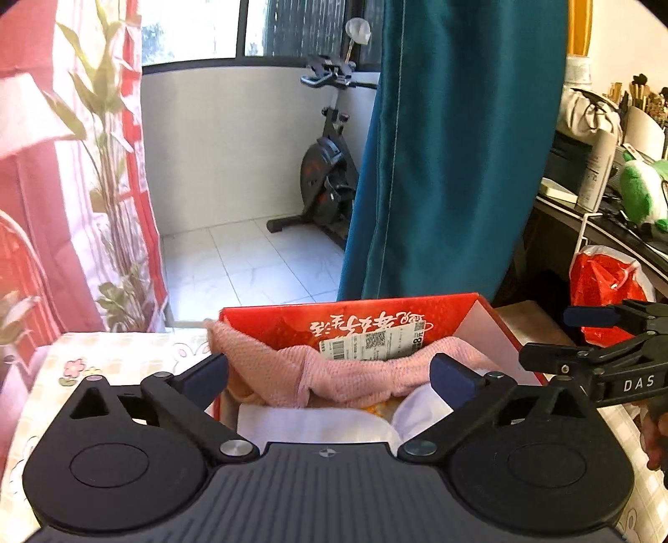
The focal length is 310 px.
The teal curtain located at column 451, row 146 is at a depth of 358 millimeters.
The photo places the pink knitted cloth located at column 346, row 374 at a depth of 255 millimeters.
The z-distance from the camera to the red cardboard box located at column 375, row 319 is 340 millimeters.
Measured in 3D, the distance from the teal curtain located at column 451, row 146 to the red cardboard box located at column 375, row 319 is 244 millimeters.
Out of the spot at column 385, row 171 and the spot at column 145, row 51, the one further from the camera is the spot at column 145, row 51.
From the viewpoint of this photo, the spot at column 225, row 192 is 1793 millimeters away.
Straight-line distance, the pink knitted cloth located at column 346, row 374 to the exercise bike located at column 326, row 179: 1388 millimeters.
